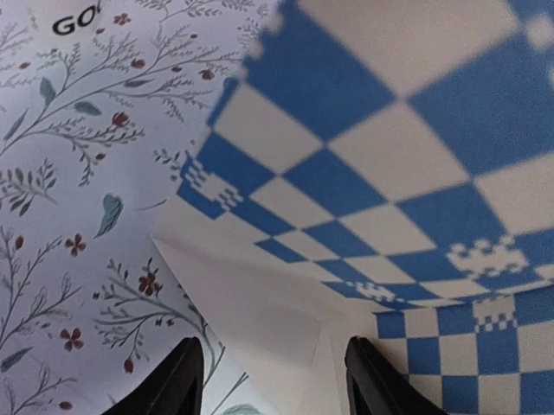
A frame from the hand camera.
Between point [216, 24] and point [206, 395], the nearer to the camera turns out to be point [206, 395].
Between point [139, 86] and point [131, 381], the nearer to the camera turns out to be point [131, 381].
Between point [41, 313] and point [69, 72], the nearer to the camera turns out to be point [41, 313].
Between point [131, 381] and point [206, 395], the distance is 1.8 inches.
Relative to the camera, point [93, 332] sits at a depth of 5.2 inches.
